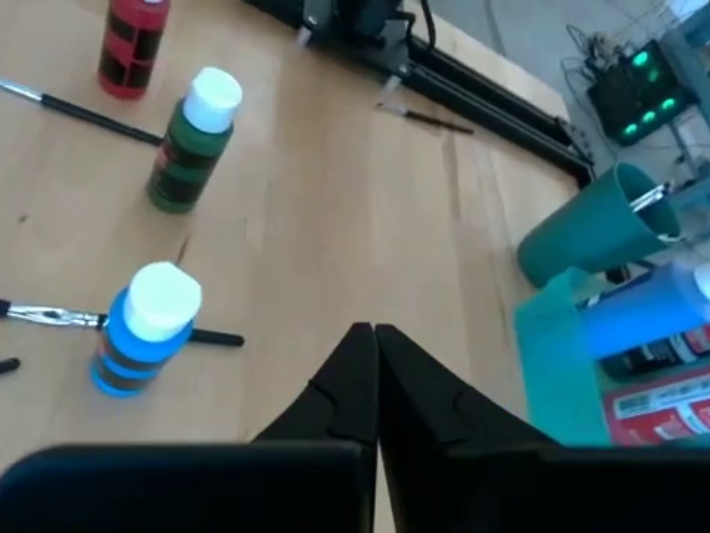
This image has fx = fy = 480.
Am I right that the green bottle located at 197,135 is wider than 1 centimetre?
Options: Yes | No
Yes
What's farther from the viewpoint: the green bottle located at 197,135 or the blue bottle located at 667,301?
Options: the blue bottle | the green bottle
the blue bottle
How far apart are the blue bottle located at 667,301 and the green bottle located at 197,135 in real space, point to point?
Options: 74.5 centimetres | 49.9 centimetres | 33.4 centimetres
33.4 centimetres
